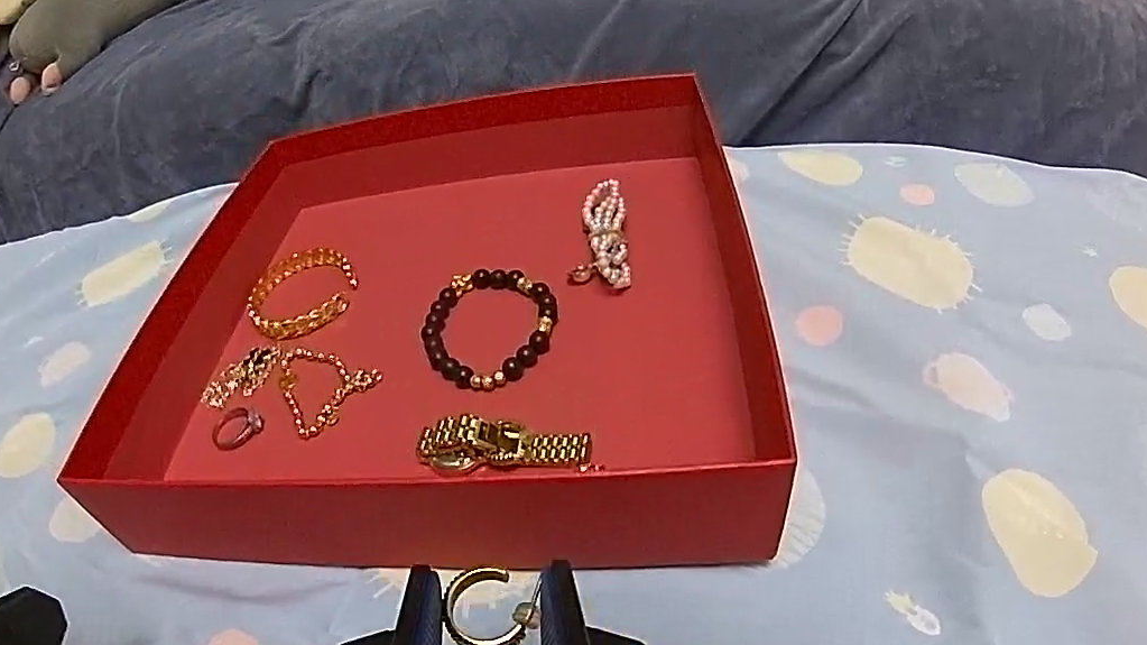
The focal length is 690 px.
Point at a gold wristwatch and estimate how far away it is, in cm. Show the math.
Location: (464, 442)
Edge pixels: (418, 446), (589, 436)
Size in the image = sqrt((589 - 418)^2 + (446 - 436)^2) = 171 px
Real size: about 5.9 cm
Depth = focal length * real size / size in the image = 690 * 5.9 / 171 = 23.8 cm
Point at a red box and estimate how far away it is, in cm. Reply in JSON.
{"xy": [664, 367], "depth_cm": 25.0}
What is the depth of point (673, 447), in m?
0.23
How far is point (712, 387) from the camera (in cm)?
23.8
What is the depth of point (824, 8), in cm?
60.7
